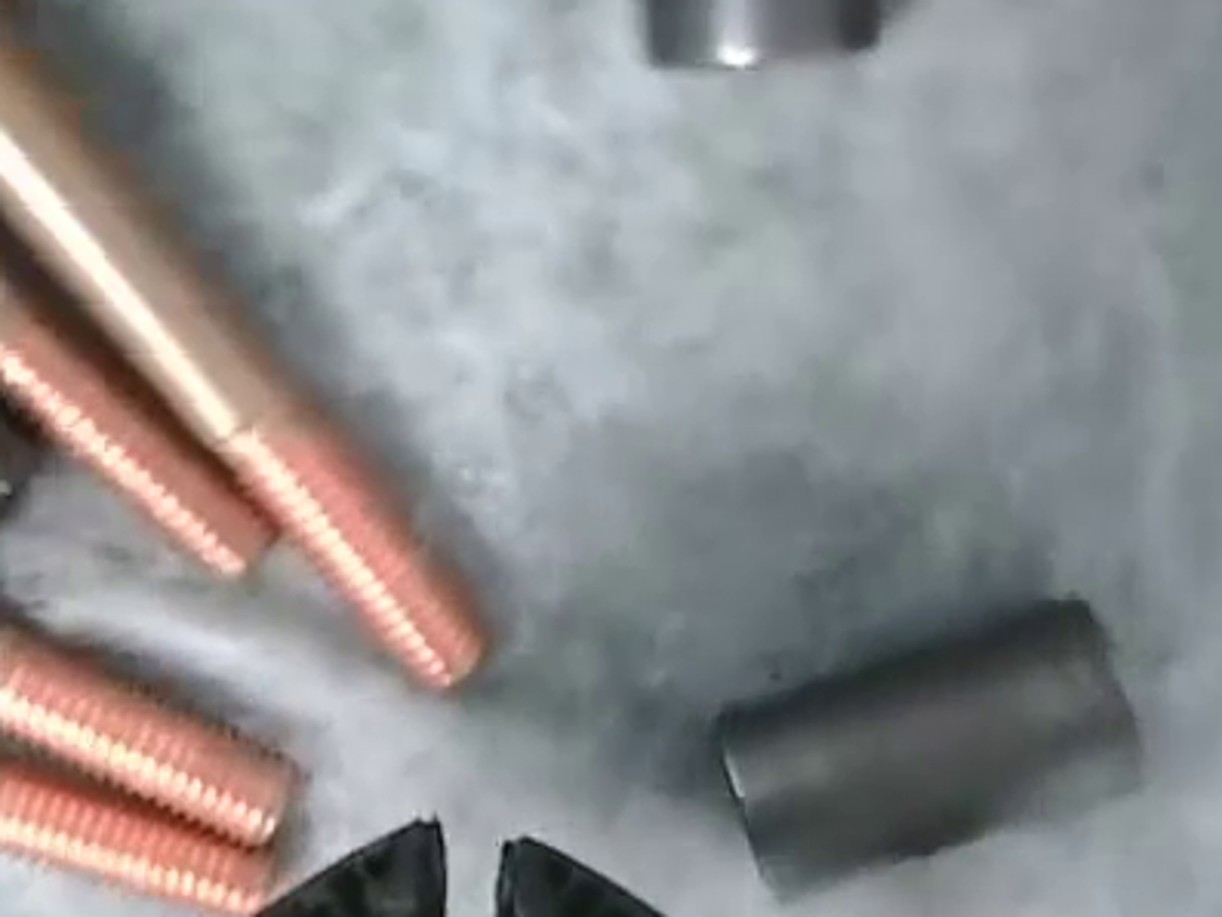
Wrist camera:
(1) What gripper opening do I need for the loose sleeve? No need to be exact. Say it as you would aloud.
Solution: Two centimetres
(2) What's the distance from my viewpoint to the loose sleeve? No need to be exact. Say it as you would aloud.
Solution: Thirteen centimetres
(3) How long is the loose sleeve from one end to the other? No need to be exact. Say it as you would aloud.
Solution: Four centimetres
